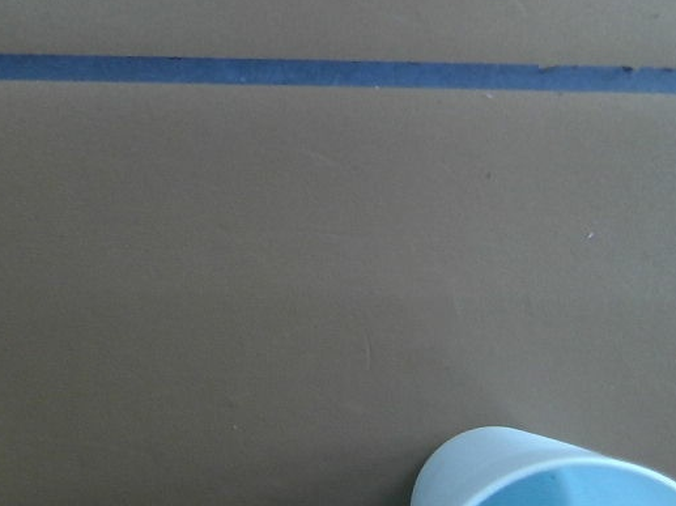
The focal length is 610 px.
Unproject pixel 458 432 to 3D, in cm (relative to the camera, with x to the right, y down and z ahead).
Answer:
(4.2, 6.3, 21.2)

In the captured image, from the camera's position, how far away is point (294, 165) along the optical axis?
0.22 meters

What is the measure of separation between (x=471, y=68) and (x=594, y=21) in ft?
0.16

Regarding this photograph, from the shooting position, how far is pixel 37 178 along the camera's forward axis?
0.22m

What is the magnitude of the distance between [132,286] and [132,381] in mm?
33

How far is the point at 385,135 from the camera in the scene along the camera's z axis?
0.22 m

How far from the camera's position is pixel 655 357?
8.40 inches

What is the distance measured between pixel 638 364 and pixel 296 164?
14.1cm

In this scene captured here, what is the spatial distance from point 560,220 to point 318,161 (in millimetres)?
89

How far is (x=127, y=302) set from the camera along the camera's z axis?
0.22 metres

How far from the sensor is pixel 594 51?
0.22m

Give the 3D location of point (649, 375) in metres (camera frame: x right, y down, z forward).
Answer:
(0.109, 0.043, 0.213)

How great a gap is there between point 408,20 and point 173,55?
0.09m

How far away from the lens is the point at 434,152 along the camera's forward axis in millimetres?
221

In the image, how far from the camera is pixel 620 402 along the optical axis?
21.2cm

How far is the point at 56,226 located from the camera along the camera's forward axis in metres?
0.22

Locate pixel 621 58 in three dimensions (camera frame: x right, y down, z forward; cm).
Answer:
(10.4, -7.1, 22.2)

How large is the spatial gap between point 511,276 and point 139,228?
13.5 cm
